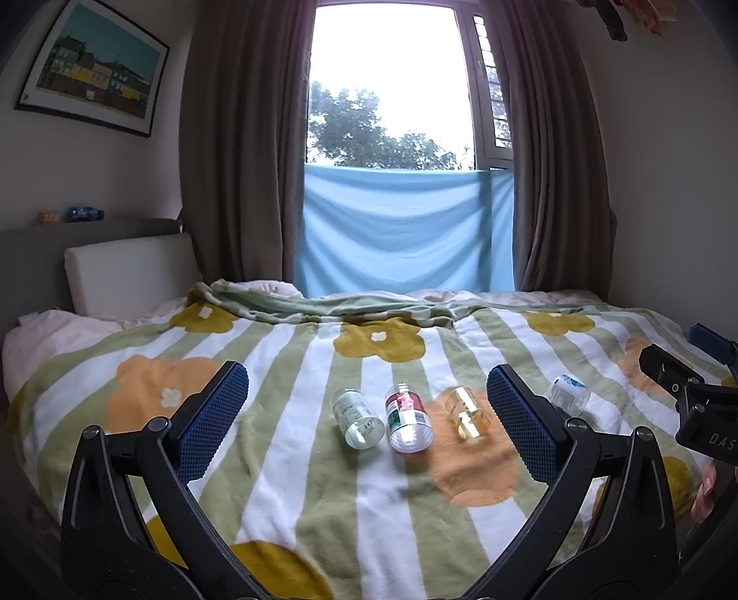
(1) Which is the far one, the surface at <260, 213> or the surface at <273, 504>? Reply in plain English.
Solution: The surface at <260, 213> is the farther one.
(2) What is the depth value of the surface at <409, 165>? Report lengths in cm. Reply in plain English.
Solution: That's 127.4 cm.
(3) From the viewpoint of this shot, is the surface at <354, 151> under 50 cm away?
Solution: No.
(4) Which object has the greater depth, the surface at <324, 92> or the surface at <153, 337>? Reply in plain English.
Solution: Farther: the surface at <324, 92>
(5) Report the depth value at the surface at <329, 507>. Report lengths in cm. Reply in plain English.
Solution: Depth: 26.2 cm.
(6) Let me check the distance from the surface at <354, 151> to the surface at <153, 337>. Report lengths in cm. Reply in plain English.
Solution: About 113.6 cm.
